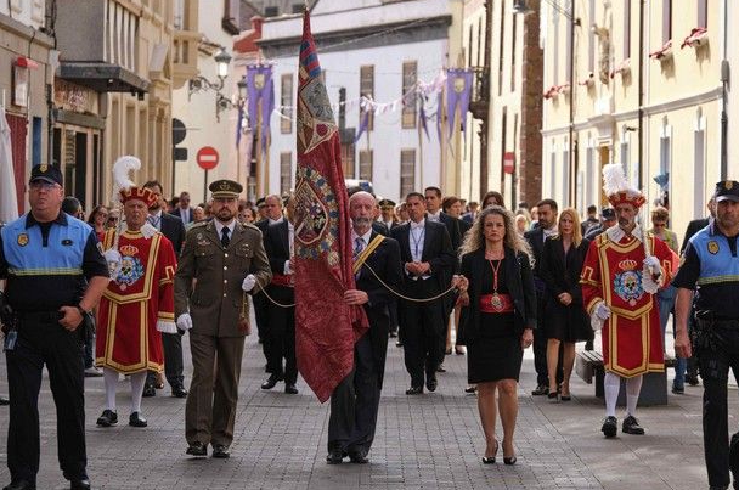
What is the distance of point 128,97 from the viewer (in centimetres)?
4228

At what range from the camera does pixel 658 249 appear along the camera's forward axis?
50.9 ft

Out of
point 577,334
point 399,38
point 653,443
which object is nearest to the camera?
point 653,443

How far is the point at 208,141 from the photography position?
6637 cm

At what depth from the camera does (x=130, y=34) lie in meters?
39.8

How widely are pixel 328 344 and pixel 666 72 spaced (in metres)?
20.5

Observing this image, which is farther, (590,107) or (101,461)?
(590,107)

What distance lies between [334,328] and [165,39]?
112ft

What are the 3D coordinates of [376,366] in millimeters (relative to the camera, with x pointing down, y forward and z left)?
(815, 13508, -45)

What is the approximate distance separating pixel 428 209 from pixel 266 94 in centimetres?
3601

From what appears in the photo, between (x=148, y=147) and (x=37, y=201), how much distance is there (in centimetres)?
3423

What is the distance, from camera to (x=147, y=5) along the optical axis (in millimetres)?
43124

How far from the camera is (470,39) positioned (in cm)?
6900

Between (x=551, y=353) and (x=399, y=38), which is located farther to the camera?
(x=399, y=38)

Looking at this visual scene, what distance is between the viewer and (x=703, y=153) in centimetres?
3028

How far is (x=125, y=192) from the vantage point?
15.5 metres

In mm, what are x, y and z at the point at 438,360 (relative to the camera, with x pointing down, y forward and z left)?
(1100, 19203, -654)

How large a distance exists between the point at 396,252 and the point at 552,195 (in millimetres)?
34323

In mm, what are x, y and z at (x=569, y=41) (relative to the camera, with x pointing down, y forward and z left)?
(-4470, 44379, -4403)

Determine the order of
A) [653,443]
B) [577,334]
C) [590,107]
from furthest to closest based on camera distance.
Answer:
[590,107], [577,334], [653,443]

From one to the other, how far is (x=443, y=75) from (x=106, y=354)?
43.5 metres

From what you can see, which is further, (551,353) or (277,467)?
(551,353)

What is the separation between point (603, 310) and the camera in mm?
15157
